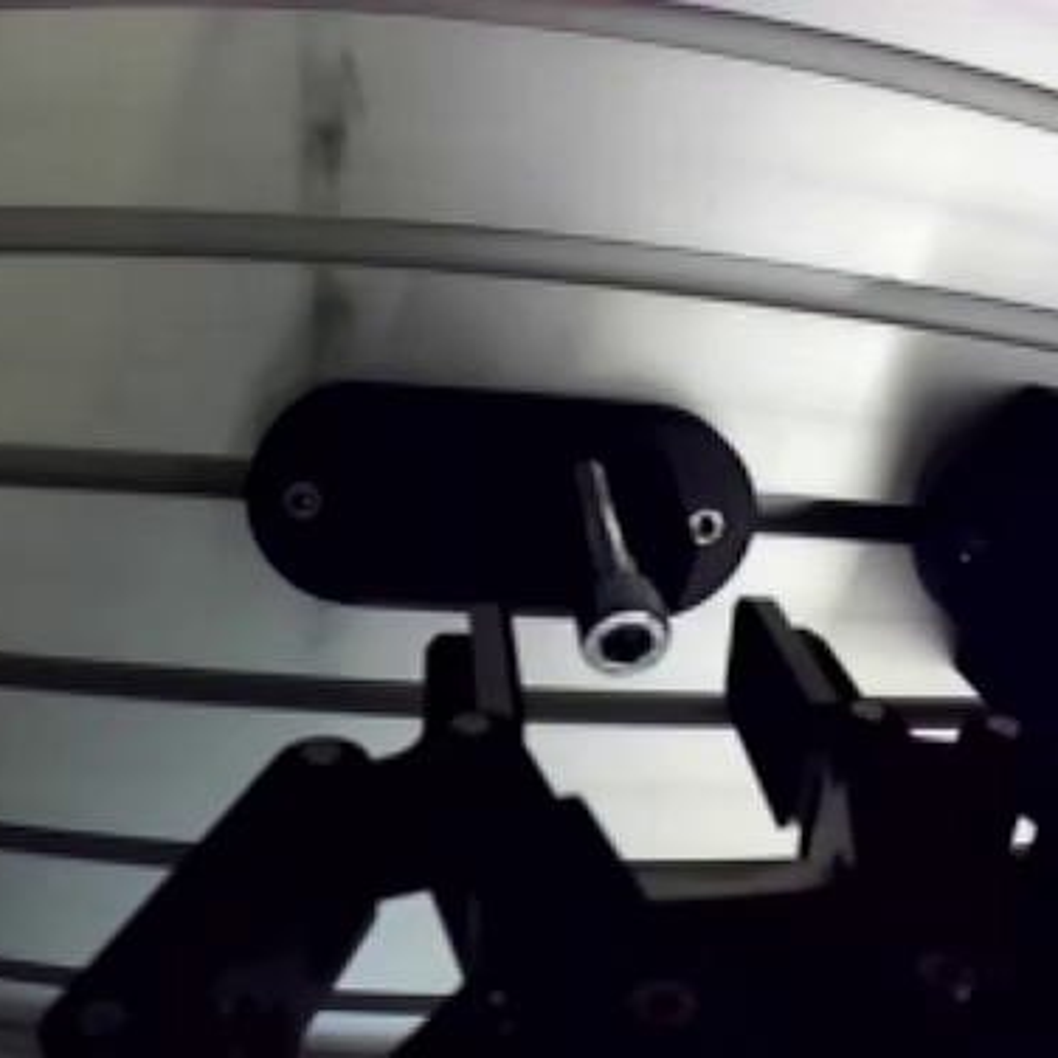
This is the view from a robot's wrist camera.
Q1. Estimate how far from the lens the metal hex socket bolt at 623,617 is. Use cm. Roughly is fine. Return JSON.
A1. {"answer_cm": 17}

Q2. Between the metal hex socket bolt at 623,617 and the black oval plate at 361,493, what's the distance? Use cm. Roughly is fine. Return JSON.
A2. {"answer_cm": 6}

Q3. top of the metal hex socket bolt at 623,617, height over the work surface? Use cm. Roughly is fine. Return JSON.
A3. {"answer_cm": 6}

